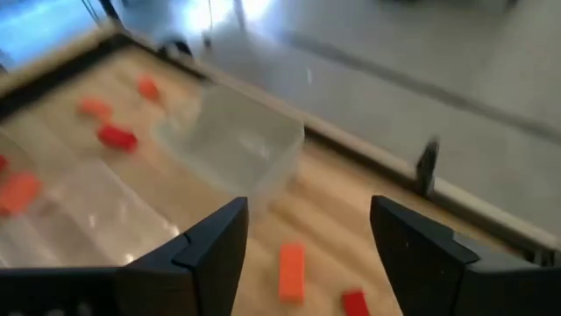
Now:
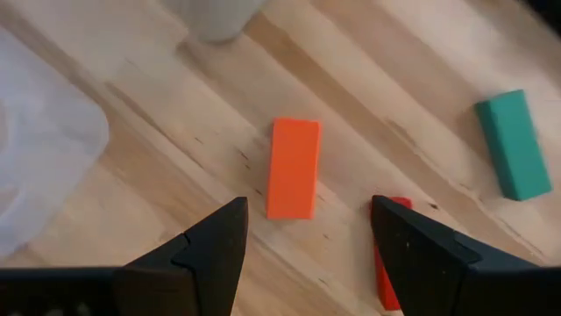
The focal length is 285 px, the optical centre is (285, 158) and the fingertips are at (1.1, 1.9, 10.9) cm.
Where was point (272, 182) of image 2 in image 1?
[280, 278]
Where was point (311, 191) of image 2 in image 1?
[302, 281]
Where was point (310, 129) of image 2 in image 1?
[298, 248]
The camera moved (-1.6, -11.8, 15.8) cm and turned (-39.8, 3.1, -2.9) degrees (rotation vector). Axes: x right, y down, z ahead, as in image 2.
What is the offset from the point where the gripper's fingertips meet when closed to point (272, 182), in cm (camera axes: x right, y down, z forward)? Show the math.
In image 1: (280, 278)
Lens distortion: small
Without the rotation = (280, 278) rotated by (39.8, -3.1, 2.9) degrees = (264, 70)
Disparity in y = 70 - 182 = -112 px
Pixels from centre = 70 - 158 = -88 px
Depth = (focal length * move down - pixels from centre * move ahead) / disparity = (285 * (-11.8) - (-88) * 15.8) / (-112) = (-3363 - (-1390.4)) / (-112) = -1972.6 / (-112) = 17.6 cm
Right of the camera = (x - centre x) * depth / focal length = (272 - 285) * 17.6 / 285 = -0.8 cm
Down from the camera = (y - centre y) * depth / focal length = (182 - 158) * 17.6 / 285 = 1.5 cm
Offset = (right, down, depth) - fingertips = (-0.8, 1.5, 17.6) - (1.1, 1.9, 10.9) = (-1.9, -0.4, 6.7) cm
Between the fingers? no
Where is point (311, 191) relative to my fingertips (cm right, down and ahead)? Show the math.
In image 1: (302, 281)
Lens distortion: small
Without the rotation = (302, 281) rotated by (39.8, -3.1, 2.9) degrees = (285, 74)
Disparity in y = 74 - 191 = -117 px
Pixels from centre = 74 - 158 = -84 px
Depth = (focal length * move down - pixels from centre * move ahead) / disparity = (285 * (-11.8) - (-84) * 15.8) / (-117) = (-3363 - (-1327.2)) / (-117) = -2035.8 / (-117) = 17.4 cm
Right of the camera = (x - centre x) * depth / focal length = (311 - 285) * 17.4 / 285 = 1.6 cm
Down from the camera = (y - centre y) * depth / focal length = (191 - 158) * 17.4 / 285 = 2.0 cm
Offset = (right, down, depth) - fingertips = (1.6, 2.0, 17.4) - (1.1, 1.9, 10.9) = (0.5, 0.1, 6.5) cm
Between the fingers? no
